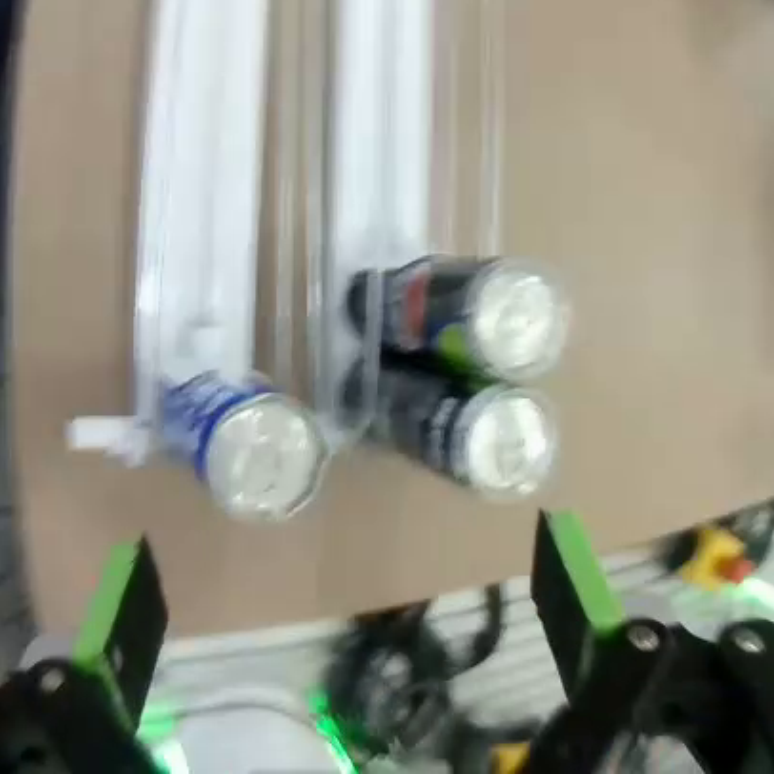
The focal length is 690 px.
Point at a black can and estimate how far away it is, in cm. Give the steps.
Location: (488, 317)
Edge pixels: (467, 372), (477, 260)
Size in pixels = sqrt((477 - 467)^2 + (372 - 260)^2) = 112 px
Actual size ≈ 5.2 cm
Distance = focal length * actual size / size in pixels = 690 * 5.2 / 112 = 32.0 cm
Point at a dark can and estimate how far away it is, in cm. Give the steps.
Location: (488, 435)
Edge pixels: (451, 478), (474, 382)
Size in pixels = sqrt((474 - 451)^2 + (478 - 382)^2) = 99 px
Actual size ≈ 4.6 cm
Distance = focal length * actual size / size in pixels = 690 * 4.6 / 99 = 32.1 cm
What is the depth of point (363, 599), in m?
0.460
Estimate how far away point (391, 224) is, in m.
0.433
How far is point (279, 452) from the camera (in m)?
0.270
